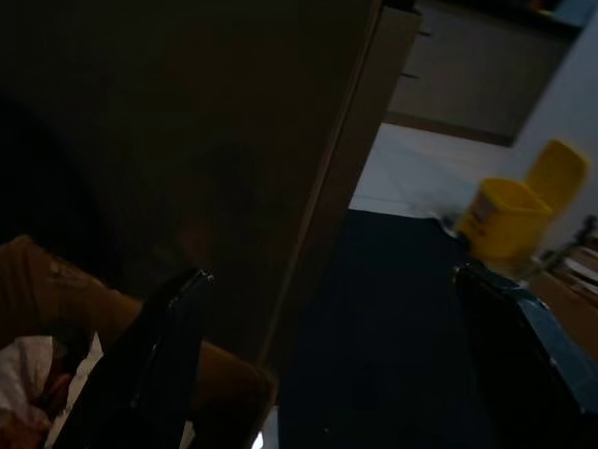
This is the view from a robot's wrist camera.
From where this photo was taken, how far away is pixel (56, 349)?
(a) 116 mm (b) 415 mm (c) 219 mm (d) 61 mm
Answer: (b) 415 mm
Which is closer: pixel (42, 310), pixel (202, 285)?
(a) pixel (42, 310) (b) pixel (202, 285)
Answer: (b) pixel (202, 285)
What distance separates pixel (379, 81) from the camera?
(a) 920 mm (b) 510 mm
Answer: (b) 510 mm
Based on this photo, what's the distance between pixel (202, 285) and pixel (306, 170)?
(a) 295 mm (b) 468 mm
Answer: (b) 468 mm
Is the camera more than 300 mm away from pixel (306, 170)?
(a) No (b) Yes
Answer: (b) Yes
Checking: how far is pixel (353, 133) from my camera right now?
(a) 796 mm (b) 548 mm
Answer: (b) 548 mm
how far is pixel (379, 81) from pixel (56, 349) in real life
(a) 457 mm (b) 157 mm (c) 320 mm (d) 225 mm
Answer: (a) 457 mm
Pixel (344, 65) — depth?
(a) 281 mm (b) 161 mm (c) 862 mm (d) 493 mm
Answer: (d) 493 mm
